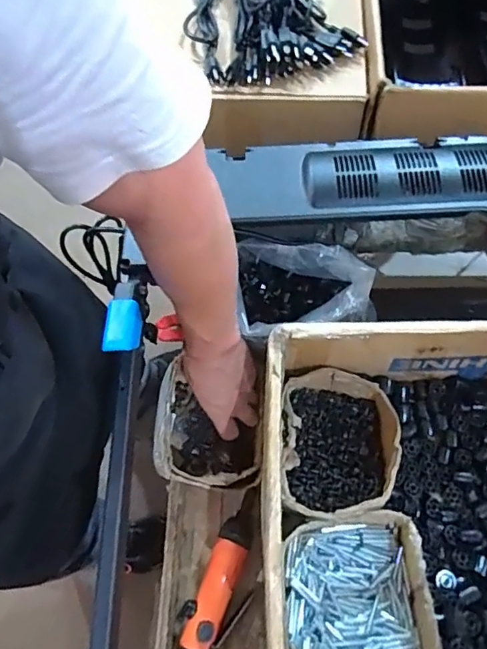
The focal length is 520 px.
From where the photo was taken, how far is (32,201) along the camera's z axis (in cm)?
63.8

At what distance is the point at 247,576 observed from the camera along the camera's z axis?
660 millimetres

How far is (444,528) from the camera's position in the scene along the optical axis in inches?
24.69

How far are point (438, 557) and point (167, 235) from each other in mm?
484

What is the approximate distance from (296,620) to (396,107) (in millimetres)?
589

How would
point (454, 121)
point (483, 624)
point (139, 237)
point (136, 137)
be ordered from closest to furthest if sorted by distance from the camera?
point (136, 137) < point (139, 237) < point (483, 624) < point (454, 121)

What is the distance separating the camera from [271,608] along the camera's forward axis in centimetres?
47.0

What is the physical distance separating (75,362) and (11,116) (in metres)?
0.468

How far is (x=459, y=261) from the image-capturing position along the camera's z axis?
980mm

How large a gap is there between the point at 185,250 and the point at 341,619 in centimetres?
44.2

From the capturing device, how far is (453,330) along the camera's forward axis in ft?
1.829

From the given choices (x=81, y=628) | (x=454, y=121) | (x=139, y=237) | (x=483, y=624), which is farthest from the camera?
(x=81, y=628)

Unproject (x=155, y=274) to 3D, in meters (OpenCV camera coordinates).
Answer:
(-0.079, -0.047, 0.469)

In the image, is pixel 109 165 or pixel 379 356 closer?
pixel 109 165

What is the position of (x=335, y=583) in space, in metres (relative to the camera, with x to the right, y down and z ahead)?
(0.103, 0.279, 0.598)

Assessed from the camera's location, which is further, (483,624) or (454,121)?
(454,121)

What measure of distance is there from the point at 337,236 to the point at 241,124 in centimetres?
20.5

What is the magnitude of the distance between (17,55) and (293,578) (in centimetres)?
55.5

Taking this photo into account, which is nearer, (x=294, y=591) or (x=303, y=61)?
(x=294, y=591)

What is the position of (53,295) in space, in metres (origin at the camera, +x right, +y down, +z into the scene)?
(-0.202, -0.034, 0.562)

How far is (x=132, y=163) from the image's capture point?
299mm

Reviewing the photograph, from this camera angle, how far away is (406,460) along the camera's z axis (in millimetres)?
655

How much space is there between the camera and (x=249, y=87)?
653 mm
